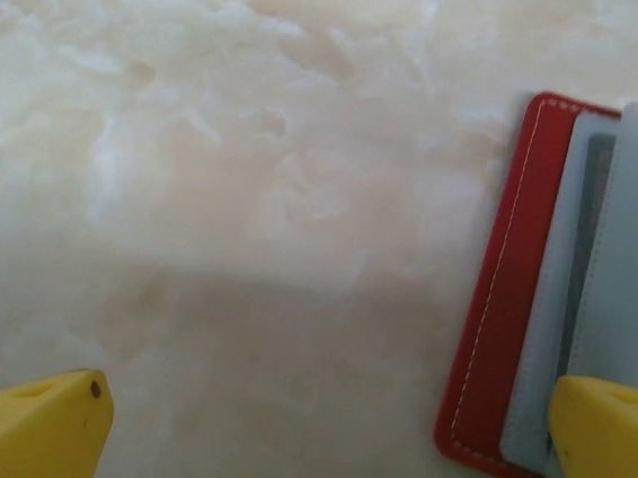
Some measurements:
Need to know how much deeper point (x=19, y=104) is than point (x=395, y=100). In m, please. 0.022
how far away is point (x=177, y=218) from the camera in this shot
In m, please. 0.140
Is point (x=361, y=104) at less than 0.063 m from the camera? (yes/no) no
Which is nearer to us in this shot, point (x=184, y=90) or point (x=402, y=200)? point (x=402, y=200)
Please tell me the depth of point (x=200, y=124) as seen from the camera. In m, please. 0.149
